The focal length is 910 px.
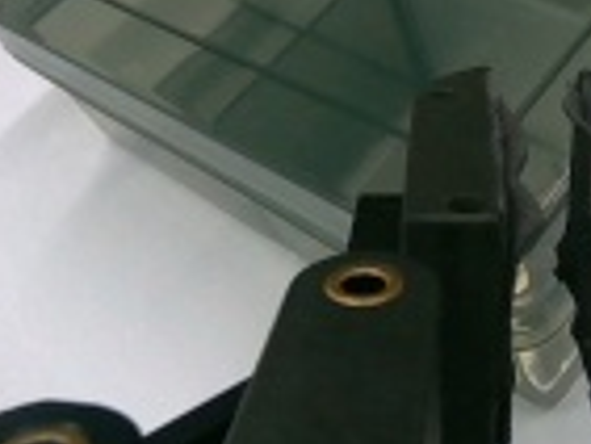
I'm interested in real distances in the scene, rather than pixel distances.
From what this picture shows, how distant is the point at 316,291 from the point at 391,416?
0.016 m

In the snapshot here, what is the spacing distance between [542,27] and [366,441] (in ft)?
0.324

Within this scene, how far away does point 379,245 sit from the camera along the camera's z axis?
91mm

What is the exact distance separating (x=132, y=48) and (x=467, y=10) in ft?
0.204

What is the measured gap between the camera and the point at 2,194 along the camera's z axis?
22.7 cm

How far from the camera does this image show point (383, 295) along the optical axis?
0.075 m

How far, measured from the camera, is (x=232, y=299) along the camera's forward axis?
188 millimetres

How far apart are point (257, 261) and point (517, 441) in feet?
0.219

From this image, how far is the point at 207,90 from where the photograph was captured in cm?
16.1

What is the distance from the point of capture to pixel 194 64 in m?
0.166

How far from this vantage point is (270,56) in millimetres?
163

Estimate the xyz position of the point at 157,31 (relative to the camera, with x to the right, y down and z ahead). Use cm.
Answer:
(-2.5, -3.5, 17.5)

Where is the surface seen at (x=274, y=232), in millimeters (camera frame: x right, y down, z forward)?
(-3, 2, 186)

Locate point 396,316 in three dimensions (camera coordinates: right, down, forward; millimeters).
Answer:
(8, 7, 72)

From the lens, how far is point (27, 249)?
0.704 feet

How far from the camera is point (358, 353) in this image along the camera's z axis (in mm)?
69

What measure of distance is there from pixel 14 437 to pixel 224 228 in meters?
0.131
